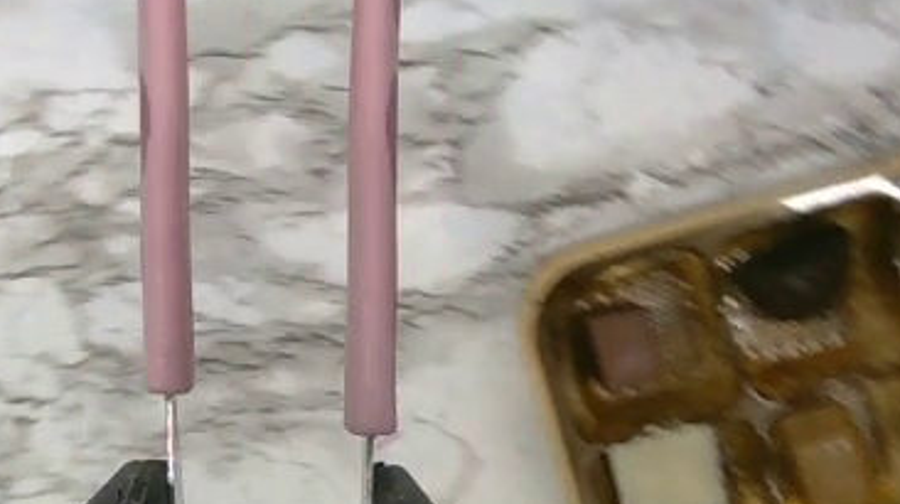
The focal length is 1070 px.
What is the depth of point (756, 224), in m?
0.249
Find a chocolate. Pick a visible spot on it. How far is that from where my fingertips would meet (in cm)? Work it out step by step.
Where the fingertips would meet: pixel (273, 483), depth ≈ 14.9 cm
Chocolate: pixel (793, 274), depth ≈ 26.5 cm
Ahead = object depth - fingertip depth = 26.5 - 14.9 = 11.6 cm
Right of the fingertips ≈ 12.5 cm
Down from the fingertips ≈ -3.7 cm
Total distance = √(ahead² + right² + down²) = √(11.6² + 12.5² + (-3.7)²) = 17.4 cm
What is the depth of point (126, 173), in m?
0.332
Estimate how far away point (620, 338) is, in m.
0.270
